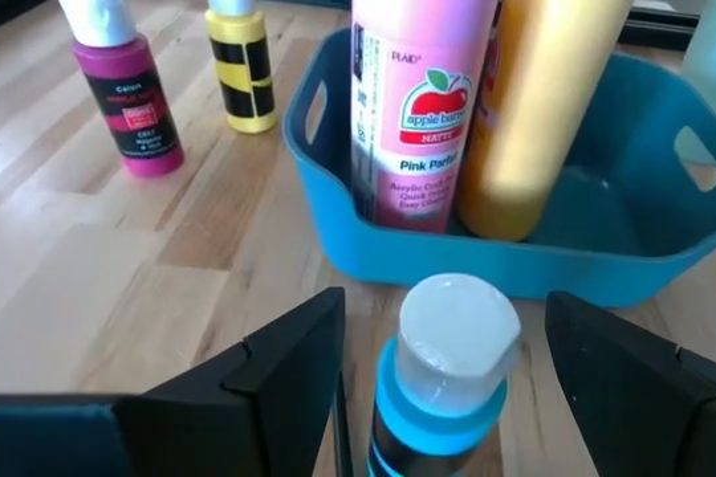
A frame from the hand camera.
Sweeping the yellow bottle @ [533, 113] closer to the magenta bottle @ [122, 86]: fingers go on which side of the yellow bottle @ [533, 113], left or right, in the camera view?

Right

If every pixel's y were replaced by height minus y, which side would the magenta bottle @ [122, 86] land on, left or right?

Left

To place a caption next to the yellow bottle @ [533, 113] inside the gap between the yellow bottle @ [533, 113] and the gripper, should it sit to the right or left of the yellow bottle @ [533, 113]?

Left

